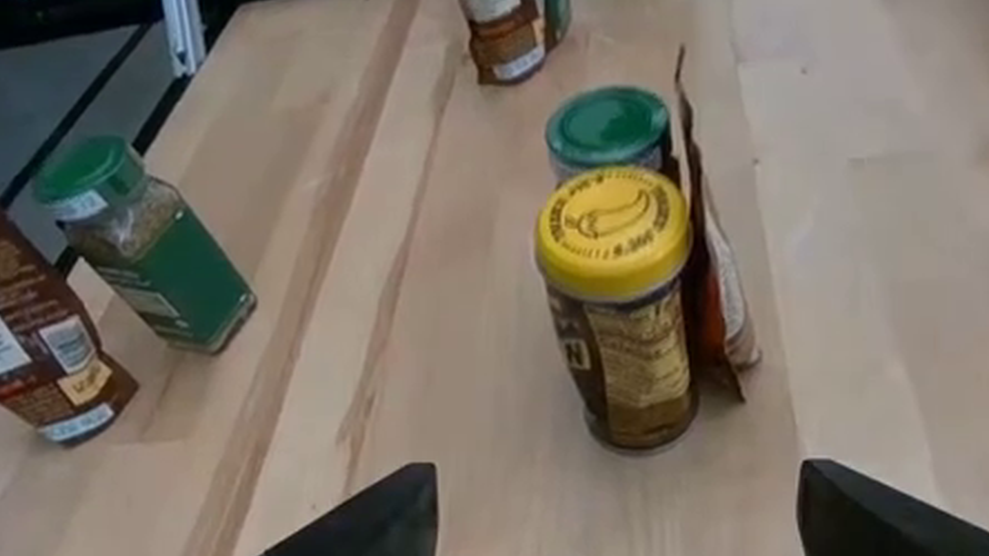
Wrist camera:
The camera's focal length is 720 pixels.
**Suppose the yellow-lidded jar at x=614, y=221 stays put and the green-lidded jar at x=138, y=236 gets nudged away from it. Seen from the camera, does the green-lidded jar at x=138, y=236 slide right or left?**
left

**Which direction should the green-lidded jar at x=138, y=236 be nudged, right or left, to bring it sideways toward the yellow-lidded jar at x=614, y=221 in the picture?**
right

